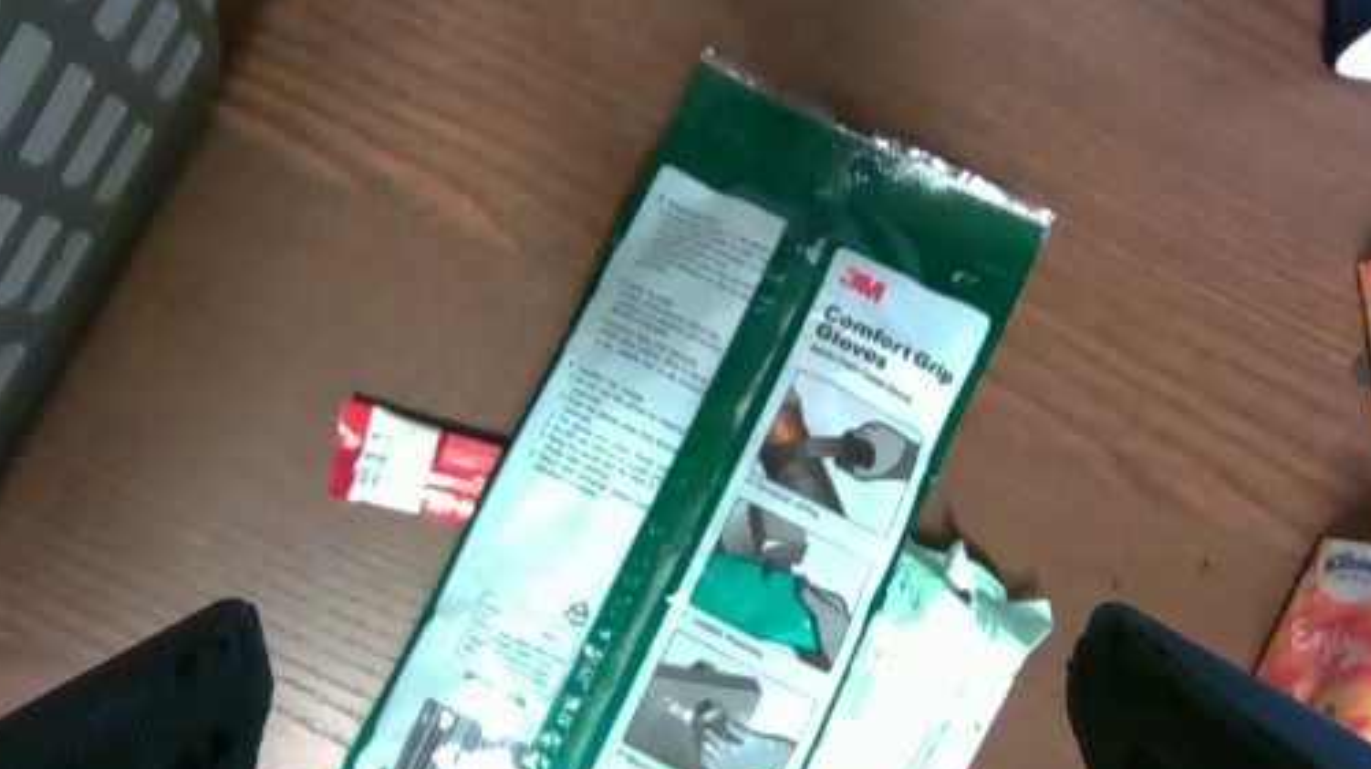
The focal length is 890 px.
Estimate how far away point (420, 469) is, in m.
0.309
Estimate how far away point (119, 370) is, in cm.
30.4
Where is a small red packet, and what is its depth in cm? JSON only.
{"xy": [417, 463], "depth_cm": 30.9}
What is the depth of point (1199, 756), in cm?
7.2
